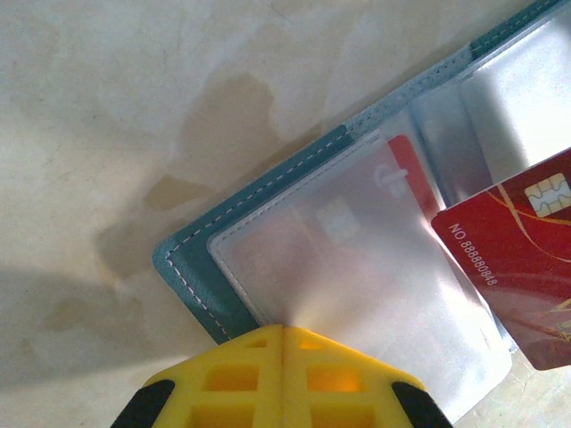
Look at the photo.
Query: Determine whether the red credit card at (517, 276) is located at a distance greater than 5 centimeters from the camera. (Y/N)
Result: Y
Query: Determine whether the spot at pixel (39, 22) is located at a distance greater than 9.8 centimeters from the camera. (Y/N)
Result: N
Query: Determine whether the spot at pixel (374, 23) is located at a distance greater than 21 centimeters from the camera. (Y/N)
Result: N
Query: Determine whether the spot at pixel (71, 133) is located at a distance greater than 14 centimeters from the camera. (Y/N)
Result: N
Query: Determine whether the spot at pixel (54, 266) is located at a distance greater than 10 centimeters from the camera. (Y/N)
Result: N
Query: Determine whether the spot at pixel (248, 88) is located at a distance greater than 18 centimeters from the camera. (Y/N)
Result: N
